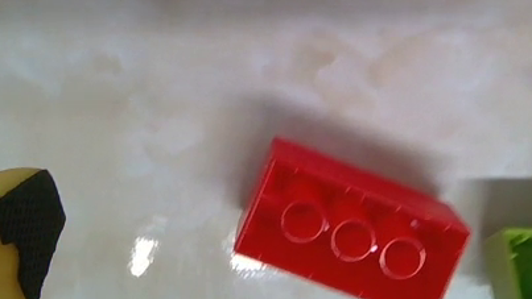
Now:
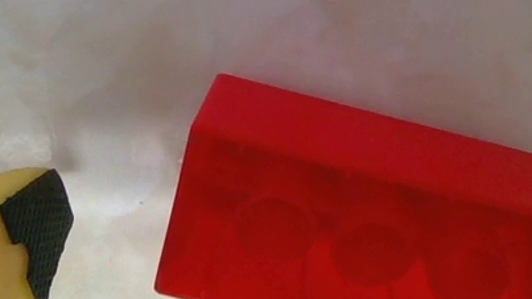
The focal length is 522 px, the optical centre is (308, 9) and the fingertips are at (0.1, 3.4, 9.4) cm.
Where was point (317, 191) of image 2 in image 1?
[324, 201]
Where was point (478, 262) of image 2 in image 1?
[402, 250]
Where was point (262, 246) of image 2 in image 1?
[291, 234]
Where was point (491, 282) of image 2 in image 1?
[413, 263]
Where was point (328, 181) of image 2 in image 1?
[330, 195]
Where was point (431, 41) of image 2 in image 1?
[384, 129]
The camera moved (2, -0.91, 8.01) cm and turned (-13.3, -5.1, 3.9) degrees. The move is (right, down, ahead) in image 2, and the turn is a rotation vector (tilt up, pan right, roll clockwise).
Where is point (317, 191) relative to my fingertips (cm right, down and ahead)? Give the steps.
Same point in image 1: (324, 201)
Lens distortion: small
With the camera's turn undone = (324, 201) rotated by (13.3, 5.1, -3.9) degrees = (377, 70)
Parallax in y = 70 - 191 = -121 px
Pixels from centre = 70 - 9 = 61 px
Depth = (focal length * move down - pixels from centre * move ahead) / parallax = (522 * (-0.91) - 61 * 8.01) / (-121) = (-475.02 - 488.61) / (-121) = -963.63 / (-121) = 8.0 cm
Right of the camera = (x - centre x) * depth / focal length = (317 - 308) * 8.0 / 522 = 0.1 cm
Down from the camera = (y - centre y) * depth / focal length = (191 - 9) * 8.0 / 522 = 2.8 cm
From the fingertips = (right, down, depth) - fingertips = (0.1, 2.8, 8.0) - (0.1, 3.4, 9.4) = (0.0, -0.6, -1.4) cm
Between the fingers? maybe
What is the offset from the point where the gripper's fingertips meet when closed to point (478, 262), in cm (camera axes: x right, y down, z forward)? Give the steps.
Same point in image 1: (402, 250)
Lens distortion: small
With the camera's turn undone = (402, 250) rotated by (13.3, 5.1, -3.9) degrees = (454, 110)
Parallax in y = 110 - 262 = -152 px
Pixels from centre = 110 - 9 = 101 px
Depth = (focal length * move down - pixels from centre * move ahead) / parallax = (522 * (-0.91) - 101 * 8.01) / (-152) = (-475.02 - 809.01) / (-152) = -1284.03 / (-152) = 8.4 cm
Right of the camera = (x - centre x) * depth / focal length = (478 - 308) * 8.4 / 522 = 2.7 cm
Down from the camera = (y - centre y) * depth / focal length = (262 - 9) * 8.4 / 522 = 4.1 cm
From the fingertips = (right, down, depth) - fingertips = (2.7, 4.1, 8.4) - (0.1, 3.4, 9.4) = (2.6, 0.7, -1.0) cm
Between the fingers? maybe
